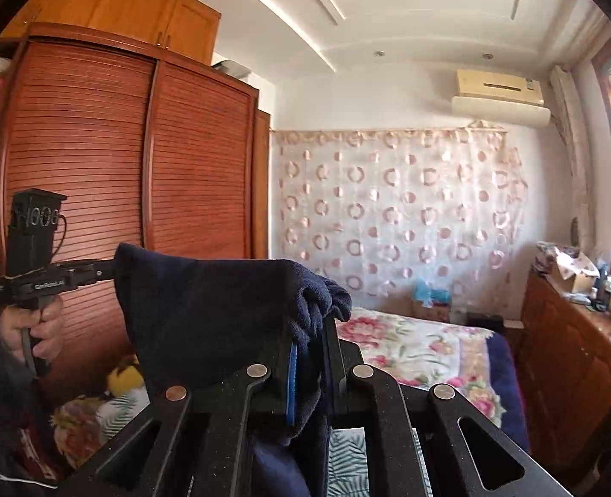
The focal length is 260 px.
Q: The spot at pixel 375,54 closer than the spot at pixel 177,210? Answer yes or no.
A: no
Q: Would you say the spot at pixel 175,159 or the spot at pixel 413,205 is farther from the camera?
A: the spot at pixel 413,205
Q: i need the depth for the spot at pixel 355,381
A: 3.0 in
Q: Estimate the real-world distance between the spot at pixel 355,381 and the spot at pixel 177,210.
A: 44.1 in
Q: Where along the depth axis is the spot at pixel 375,353, counting from the camera?
A: 44.8 in
Q: What's the z-distance of the spot at pixel 389,140 from the camera?
A: 80.9 in
